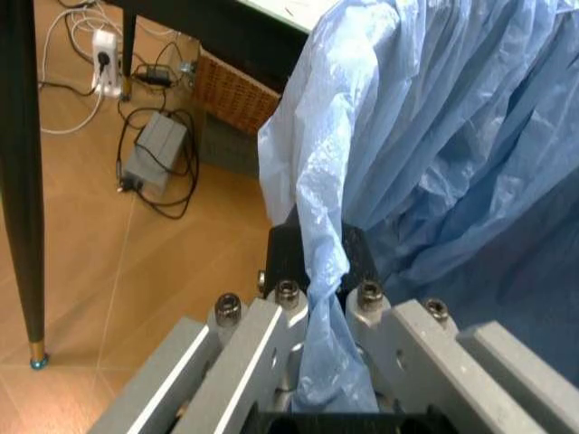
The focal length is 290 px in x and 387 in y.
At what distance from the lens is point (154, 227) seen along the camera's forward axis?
3.165 feet

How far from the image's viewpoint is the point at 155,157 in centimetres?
102.7

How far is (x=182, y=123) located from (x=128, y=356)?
71.7 centimetres

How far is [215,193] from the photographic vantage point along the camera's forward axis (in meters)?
1.119

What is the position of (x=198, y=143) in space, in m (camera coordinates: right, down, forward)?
(-0.358, -0.236, 1.196)

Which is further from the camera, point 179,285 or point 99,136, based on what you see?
point 99,136

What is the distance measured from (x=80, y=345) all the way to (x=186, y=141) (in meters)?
0.655

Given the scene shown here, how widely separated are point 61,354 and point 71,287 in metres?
0.136

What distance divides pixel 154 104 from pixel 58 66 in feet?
1.123

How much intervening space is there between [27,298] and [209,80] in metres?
0.702

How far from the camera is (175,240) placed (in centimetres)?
97.2

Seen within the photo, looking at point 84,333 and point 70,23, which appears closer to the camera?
point 84,333

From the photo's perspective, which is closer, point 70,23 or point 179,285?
point 179,285

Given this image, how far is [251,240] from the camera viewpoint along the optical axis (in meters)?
1.085

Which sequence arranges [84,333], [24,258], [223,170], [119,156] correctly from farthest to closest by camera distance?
[223,170]
[119,156]
[84,333]
[24,258]

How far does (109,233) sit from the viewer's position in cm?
89.9

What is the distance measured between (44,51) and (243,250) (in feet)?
3.112

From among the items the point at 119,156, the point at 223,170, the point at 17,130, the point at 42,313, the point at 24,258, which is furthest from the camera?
the point at 223,170

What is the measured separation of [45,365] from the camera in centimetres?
70.3

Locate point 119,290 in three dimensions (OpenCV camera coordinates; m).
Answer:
(-0.476, 0.150, 0.837)

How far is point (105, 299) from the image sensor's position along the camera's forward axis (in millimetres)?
813

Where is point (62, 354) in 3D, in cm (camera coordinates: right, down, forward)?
(-55.3, 24.8, 72.4)

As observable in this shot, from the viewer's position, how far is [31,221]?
453 mm
